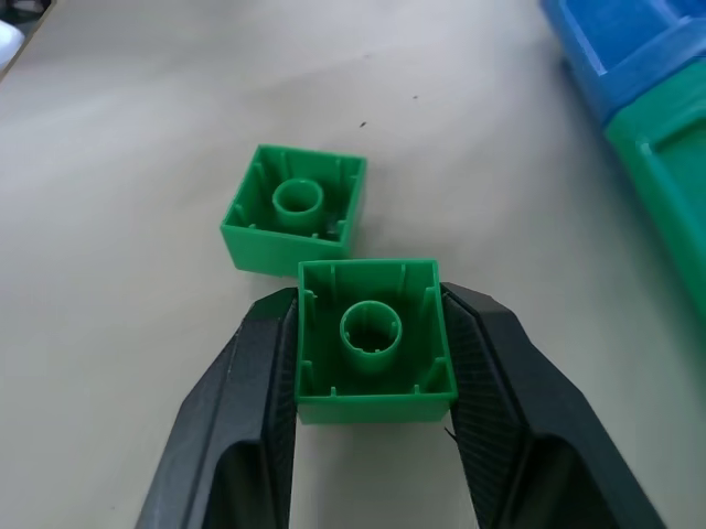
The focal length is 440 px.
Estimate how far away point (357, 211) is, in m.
0.12
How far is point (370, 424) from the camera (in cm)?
10.0
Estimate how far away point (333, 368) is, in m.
0.10
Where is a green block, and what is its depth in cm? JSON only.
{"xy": [373, 358], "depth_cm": 8.6}
